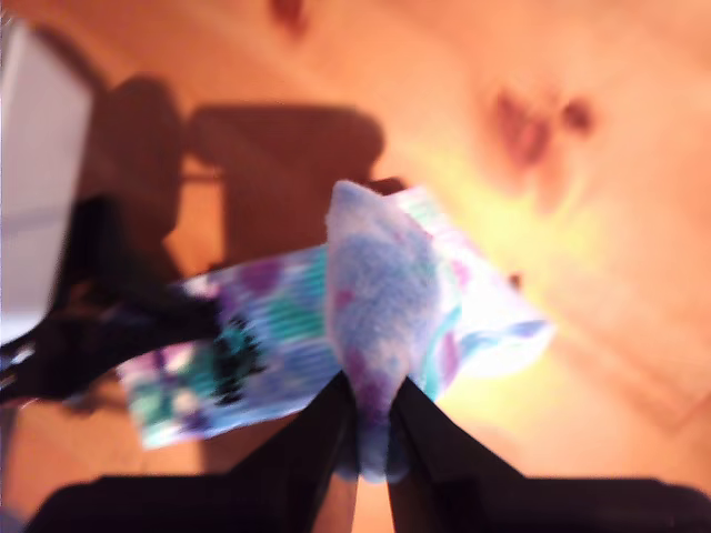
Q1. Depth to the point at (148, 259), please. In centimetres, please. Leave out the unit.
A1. 25.6

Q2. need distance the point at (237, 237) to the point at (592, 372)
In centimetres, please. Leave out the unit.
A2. 18.8

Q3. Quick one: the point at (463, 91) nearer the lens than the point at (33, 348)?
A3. no

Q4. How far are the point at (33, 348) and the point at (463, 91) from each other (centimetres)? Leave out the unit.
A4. 20.8

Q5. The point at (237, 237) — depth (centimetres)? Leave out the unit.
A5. 25.3

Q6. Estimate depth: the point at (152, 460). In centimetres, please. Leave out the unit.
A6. 26.1

